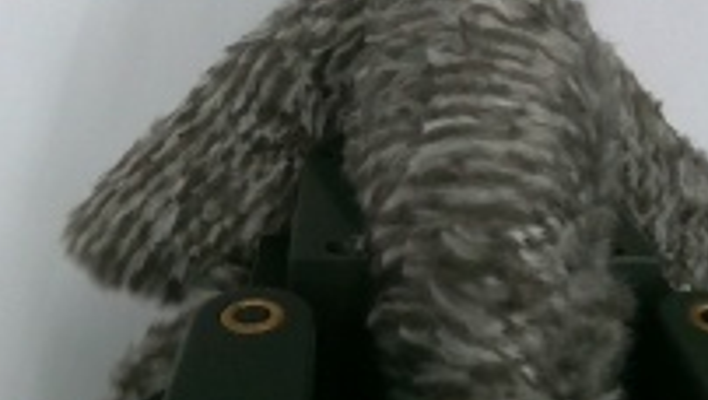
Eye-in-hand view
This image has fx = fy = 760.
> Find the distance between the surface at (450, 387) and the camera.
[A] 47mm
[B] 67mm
[B] 67mm
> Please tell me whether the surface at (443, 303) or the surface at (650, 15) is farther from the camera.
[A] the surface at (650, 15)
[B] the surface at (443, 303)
[A] the surface at (650, 15)
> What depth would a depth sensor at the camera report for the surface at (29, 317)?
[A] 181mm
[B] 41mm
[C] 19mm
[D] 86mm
[A] 181mm
